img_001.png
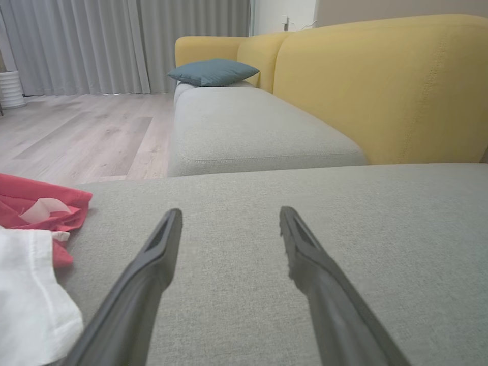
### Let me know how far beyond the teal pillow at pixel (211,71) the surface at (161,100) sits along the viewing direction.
1.40 m.

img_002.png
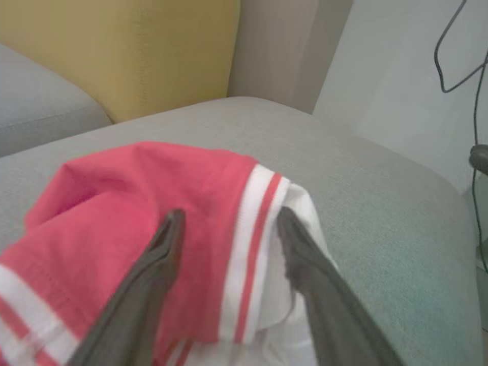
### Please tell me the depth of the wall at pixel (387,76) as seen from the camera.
0.63 m.

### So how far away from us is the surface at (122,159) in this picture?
0.11 m.

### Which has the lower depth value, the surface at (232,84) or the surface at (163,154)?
The surface at (163,154).

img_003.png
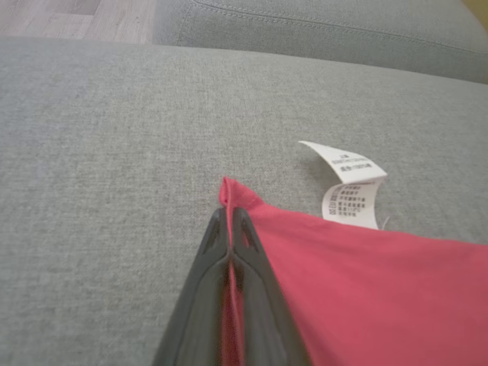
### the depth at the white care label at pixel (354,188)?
0.11 m.

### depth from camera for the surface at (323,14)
0.33 m.

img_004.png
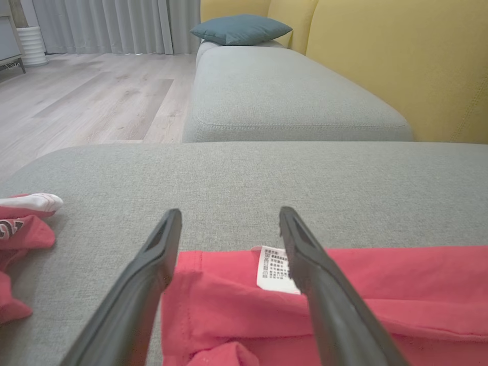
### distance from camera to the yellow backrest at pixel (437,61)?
0.61 m.

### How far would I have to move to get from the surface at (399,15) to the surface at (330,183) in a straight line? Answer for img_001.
1.02 m.

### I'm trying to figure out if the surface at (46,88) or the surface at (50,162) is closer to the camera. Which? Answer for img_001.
The surface at (50,162).

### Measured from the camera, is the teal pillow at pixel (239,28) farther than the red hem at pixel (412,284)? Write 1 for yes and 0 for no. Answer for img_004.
1

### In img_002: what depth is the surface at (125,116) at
0.52 m.

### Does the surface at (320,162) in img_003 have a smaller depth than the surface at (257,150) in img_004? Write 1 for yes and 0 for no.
1

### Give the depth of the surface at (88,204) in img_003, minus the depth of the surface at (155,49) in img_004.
-3.18 m.

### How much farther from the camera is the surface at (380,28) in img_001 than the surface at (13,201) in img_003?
0.68 m.

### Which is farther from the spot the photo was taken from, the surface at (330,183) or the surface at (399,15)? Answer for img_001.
The surface at (399,15).

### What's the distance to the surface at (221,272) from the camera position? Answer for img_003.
0.07 m.

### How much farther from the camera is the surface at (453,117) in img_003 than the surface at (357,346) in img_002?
0.13 m.

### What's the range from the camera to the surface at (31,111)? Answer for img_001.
2.44 m.

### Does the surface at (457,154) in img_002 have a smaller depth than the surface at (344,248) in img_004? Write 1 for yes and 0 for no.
0

